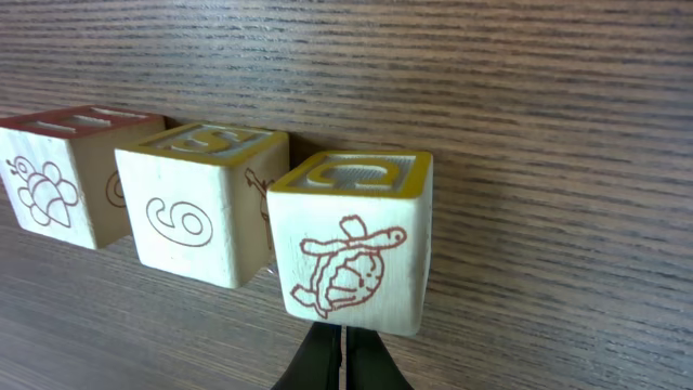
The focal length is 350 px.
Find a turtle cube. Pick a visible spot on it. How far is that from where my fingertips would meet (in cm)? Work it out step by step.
Where the fingertips would meet: at (342, 323), depth ≈ 9.5 cm
Turtle cube: at (350, 202), depth ≈ 6.4 cm
Ahead = object depth - fingertip depth = 6.4 - 9.5 = -3.1 cm
Right of the fingertips ≈ 0.1 cm
Down from the fingertips ≈ -3.3 cm
Distance = √(ahead² + right² + down²) = √((-3.1)² + 0.1² + (-3.3)²) = 4.5 cm
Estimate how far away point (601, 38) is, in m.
0.07
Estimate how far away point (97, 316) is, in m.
0.16
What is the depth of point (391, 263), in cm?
6.6
